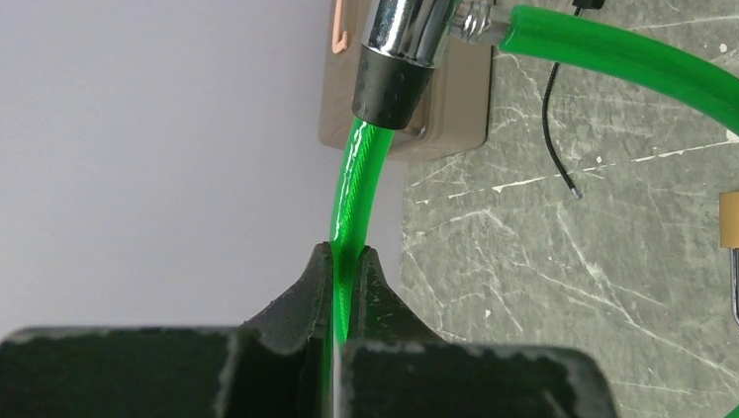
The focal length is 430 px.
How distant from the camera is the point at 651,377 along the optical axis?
391 millimetres

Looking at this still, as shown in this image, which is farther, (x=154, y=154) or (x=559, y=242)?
(x=154, y=154)

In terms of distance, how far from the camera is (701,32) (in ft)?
1.25

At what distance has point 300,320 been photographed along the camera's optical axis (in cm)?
8.3

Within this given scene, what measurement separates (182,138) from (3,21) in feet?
0.95

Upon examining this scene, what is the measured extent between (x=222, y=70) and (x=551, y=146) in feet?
1.83

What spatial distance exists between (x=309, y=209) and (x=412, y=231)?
0.661 feet

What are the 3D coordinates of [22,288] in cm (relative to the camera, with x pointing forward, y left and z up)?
(61.5, 50.5, -11.5)

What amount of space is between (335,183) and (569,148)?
1.429 ft

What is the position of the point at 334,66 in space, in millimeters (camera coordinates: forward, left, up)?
(688, 56, 230)

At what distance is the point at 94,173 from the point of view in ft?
2.16

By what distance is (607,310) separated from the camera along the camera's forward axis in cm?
43.9

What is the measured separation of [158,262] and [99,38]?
0.37 meters

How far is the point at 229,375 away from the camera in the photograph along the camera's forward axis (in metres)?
0.03

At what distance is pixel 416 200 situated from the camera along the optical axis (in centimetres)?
82.4

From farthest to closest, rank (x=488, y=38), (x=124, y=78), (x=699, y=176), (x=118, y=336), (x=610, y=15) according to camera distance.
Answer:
(x=124, y=78) > (x=610, y=15) > (x=699, y=176) > (x=488, y=38) > (x=118, y=336)

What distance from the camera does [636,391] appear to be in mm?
402

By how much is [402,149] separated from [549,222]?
0.790 feet

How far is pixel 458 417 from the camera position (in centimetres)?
3.0

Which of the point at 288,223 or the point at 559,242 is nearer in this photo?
the point at 559,242

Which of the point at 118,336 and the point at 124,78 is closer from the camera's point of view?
the point at 118,336

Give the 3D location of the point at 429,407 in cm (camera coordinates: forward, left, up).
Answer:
(3.1, -0.4, -1.4)

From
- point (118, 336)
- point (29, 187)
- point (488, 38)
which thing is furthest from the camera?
point (29, 187)
